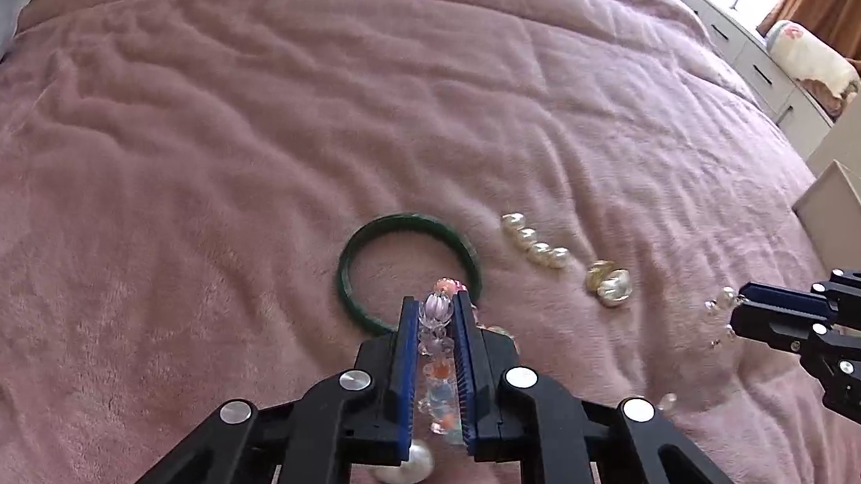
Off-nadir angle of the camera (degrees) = 35
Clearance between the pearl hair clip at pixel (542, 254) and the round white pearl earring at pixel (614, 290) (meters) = 0.025
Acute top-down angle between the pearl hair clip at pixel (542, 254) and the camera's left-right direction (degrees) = 39
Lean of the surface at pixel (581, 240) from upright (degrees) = 90
